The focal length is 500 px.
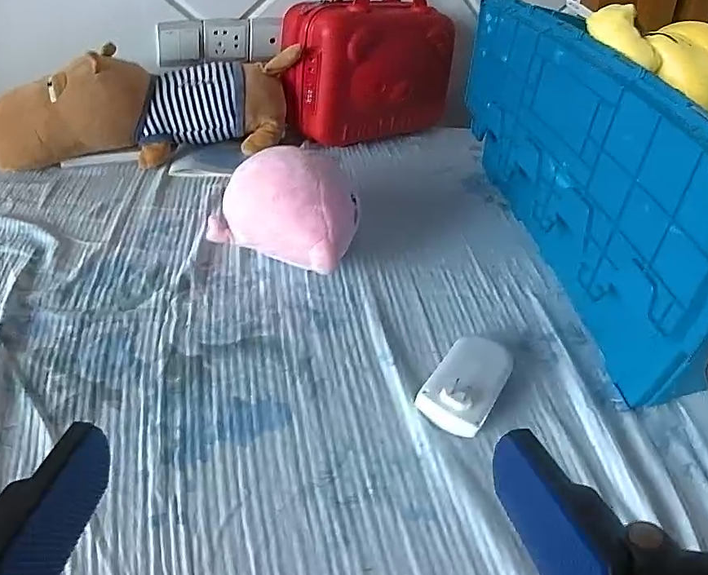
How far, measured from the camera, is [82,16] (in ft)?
2.281

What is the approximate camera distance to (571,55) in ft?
1.567

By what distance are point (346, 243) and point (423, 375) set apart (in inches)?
6.55

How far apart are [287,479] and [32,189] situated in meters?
0.585

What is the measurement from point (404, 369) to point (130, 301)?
0.301 meters

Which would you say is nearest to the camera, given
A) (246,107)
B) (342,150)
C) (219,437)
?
(219,437)

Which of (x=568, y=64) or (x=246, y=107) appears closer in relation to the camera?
(x=568, y=64)

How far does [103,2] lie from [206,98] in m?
0.310

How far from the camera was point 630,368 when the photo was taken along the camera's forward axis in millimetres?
482

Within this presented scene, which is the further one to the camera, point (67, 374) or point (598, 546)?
point (67, 374)

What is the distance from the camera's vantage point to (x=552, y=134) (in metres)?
0.533

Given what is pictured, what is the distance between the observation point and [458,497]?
15.53 inches

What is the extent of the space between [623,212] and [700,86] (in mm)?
200

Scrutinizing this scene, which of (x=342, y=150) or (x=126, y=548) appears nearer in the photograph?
(x=126, y=548)

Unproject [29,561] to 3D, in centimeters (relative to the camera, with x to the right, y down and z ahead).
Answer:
(-5.6, 4.9, 6.5)

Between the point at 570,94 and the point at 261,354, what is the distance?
0.434 metres

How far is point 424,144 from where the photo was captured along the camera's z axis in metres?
0.875

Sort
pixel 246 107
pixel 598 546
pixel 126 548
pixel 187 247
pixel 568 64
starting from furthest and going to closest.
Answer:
pixel 246 107 → pixel 187 247 → pixel 568 64 → pixel 126 548 → pixel 598 546

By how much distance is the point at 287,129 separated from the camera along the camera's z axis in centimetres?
81.1

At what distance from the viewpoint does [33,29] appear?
0.673 meters

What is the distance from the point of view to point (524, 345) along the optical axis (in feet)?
1.765

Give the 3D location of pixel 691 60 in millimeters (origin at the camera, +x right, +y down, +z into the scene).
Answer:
(391, -252, 429)

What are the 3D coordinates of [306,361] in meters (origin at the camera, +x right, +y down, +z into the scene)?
(-0.046, 0.072, 0.481)
